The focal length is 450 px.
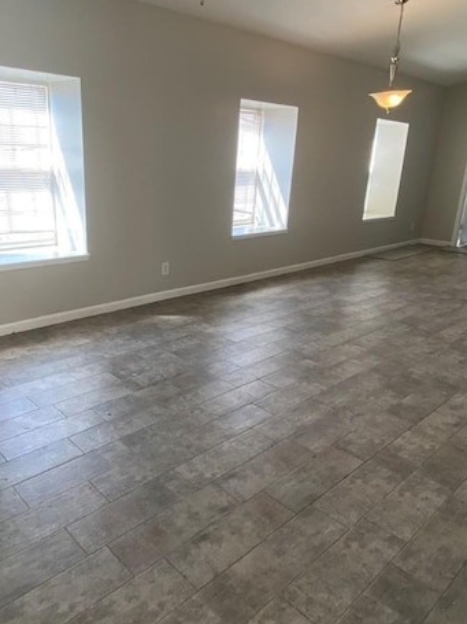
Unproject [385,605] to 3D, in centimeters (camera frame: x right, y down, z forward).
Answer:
(54, 107, 174)

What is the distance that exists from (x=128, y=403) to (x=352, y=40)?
17.0 feet

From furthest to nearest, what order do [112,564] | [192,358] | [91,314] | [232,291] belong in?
[232,291] → [91,314] → [192,358] → [112,564]

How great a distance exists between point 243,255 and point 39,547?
4394mm

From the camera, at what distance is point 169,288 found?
498 centimetres

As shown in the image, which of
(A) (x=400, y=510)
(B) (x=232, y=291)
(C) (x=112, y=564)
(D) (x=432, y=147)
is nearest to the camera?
(C) (x=112, y=564)

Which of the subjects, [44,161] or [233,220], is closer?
[44,161]

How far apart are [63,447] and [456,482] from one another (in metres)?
2.07

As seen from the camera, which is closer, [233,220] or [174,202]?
[174,202]

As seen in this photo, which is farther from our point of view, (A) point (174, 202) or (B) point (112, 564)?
(A) point (174, 202)

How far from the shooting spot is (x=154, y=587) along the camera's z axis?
1687 millimetres

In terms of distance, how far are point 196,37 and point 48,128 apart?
69.5 inches

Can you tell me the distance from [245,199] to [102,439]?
4213 mm

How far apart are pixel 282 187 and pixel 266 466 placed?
14.8ft

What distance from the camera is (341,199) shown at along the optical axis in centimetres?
708

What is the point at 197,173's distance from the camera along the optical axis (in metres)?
4.86

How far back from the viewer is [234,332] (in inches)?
165

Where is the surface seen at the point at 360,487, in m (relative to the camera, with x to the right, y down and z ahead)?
(0.61, 0.87, 2.34)

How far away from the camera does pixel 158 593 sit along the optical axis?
65.6 inches

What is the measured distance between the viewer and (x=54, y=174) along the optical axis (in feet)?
13.1

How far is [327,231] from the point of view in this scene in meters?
7.05

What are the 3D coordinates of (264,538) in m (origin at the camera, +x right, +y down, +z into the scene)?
(0.12, 0.97, 1.97)

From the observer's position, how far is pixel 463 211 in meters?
8.99
